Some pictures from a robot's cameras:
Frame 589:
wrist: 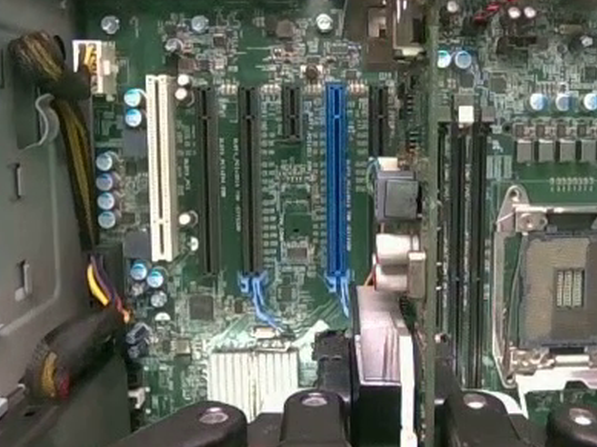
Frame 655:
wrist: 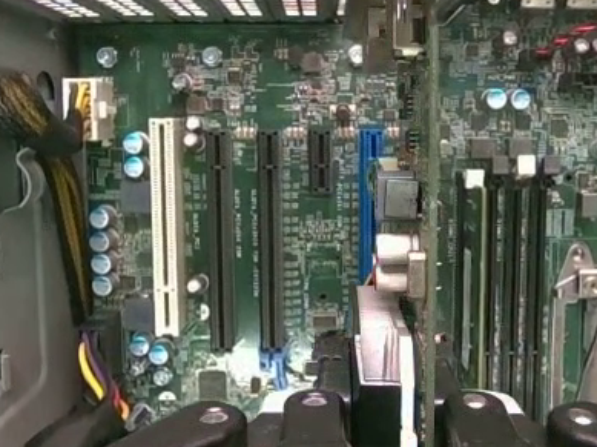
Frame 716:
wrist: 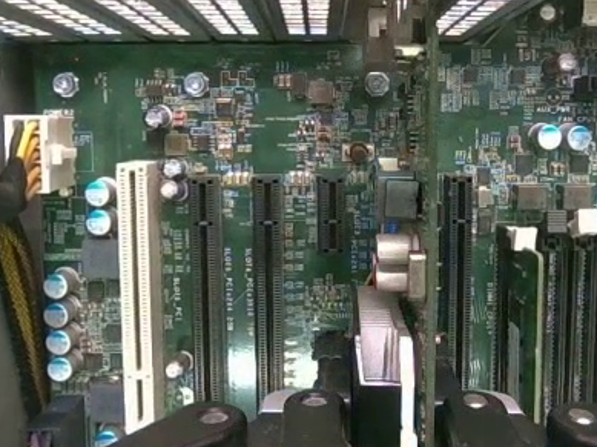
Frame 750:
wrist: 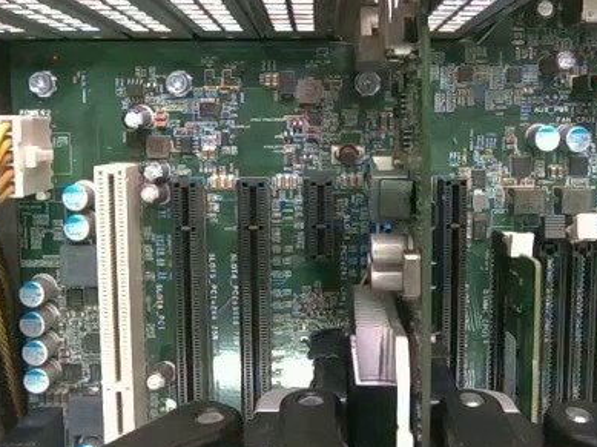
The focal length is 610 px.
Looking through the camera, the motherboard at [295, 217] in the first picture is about 295 mm away.
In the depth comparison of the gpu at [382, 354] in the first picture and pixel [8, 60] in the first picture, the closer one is the gpu at [382, 354] in the first picture.
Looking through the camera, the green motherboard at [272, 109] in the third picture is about 196 mm away.
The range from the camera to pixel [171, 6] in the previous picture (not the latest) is 140 mm.
